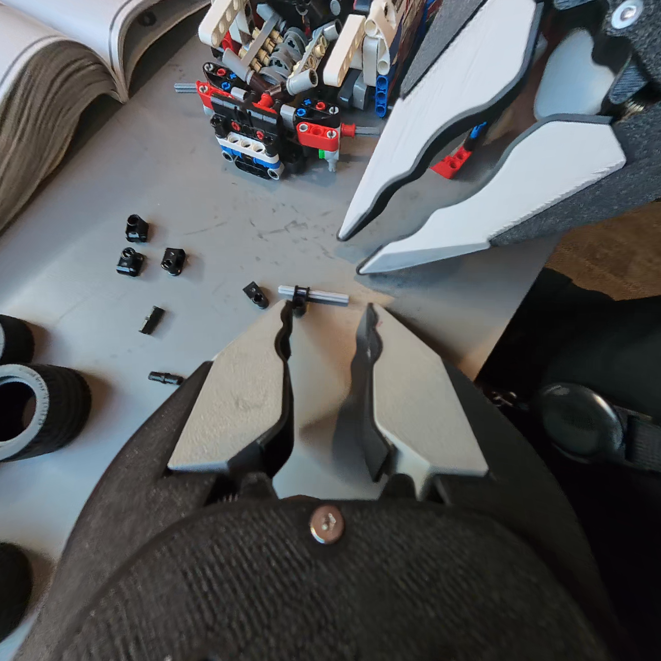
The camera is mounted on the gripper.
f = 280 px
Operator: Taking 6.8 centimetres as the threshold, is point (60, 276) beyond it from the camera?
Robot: yep
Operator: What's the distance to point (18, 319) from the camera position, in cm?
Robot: 15.3 centimetres
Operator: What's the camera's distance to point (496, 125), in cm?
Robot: 17.7 centimetres
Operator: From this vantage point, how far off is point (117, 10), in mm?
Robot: 167 millimetres
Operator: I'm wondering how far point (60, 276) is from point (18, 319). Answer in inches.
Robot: 1.2 inches
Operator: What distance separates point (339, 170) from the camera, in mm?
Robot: 176 millimetres
